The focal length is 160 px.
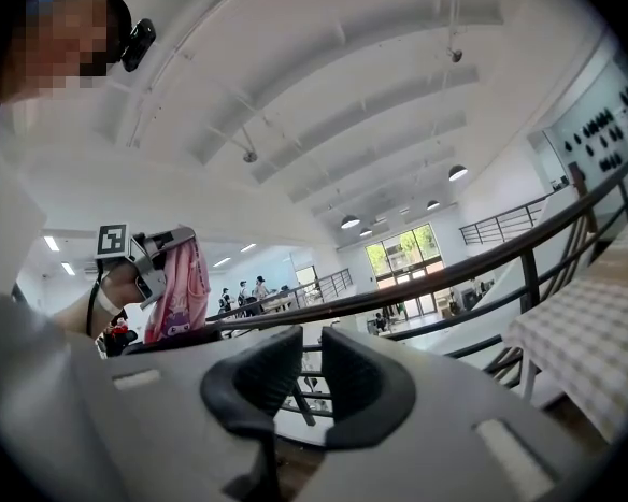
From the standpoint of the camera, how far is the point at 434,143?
12.315ft

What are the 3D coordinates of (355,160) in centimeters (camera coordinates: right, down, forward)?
(121.7, -263.5, 428.1)

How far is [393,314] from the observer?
25.725 ft

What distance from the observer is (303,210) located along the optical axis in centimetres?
596.1

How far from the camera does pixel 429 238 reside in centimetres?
659.6

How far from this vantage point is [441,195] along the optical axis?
592.2 centimetres

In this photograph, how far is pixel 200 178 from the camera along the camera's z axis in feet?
8.132

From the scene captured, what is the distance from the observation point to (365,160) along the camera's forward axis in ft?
13.779

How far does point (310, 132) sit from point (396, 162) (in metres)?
3.244

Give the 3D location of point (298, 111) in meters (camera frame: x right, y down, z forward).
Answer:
(-0.271, -2.472, 2.313)

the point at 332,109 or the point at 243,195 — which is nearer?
the point at 332,109

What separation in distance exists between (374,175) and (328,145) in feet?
8.072

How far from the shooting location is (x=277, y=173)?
12.663ft

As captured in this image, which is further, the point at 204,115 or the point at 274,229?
the point at 274,229

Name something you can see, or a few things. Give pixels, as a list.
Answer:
- garment [179,283]

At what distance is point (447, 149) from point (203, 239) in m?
7.444

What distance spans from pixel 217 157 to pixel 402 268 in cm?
785.7

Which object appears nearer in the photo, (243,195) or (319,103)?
(319,103)
